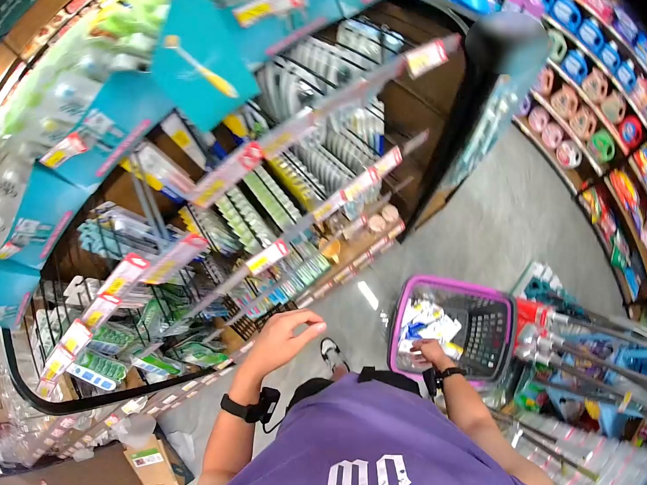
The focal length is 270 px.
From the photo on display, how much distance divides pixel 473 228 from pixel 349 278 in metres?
0.941

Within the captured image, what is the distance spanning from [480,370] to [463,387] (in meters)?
0.810

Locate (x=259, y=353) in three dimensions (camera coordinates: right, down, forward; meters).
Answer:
(-0.100, 0.174, 0.388)

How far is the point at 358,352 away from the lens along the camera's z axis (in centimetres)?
142.6

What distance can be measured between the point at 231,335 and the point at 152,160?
0.939 m

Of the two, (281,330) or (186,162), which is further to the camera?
(186,162)

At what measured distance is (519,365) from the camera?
4.115ft

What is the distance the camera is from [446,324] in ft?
4.568

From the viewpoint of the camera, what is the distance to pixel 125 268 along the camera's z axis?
285 mm

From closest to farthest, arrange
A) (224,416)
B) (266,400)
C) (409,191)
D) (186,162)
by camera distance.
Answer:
(224,416) → (266,400) → (186,162) → (409,191)

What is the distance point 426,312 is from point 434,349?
81.4cm

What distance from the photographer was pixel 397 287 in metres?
1.502

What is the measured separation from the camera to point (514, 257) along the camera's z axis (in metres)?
1.546

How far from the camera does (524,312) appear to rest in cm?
115.3

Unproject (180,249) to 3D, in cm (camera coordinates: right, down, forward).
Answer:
(-15.9, 0.5, 26.8)

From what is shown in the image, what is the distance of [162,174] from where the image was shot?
487 mm

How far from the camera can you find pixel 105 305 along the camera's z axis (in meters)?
0.290

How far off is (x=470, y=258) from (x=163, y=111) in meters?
1.742

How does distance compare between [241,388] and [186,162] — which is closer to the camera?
[241,388]

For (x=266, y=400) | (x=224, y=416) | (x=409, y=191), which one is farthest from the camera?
(x=409, y=191)

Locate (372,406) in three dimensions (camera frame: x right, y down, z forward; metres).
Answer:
(0.084, 0.264, 0.371)

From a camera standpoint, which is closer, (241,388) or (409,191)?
(241,388)

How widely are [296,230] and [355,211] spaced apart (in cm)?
25.5
